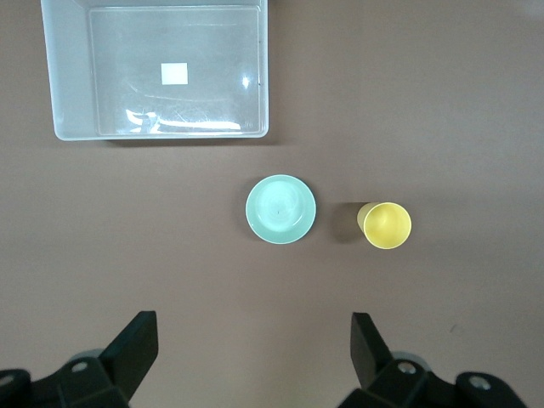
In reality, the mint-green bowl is 12.3 cm wide.
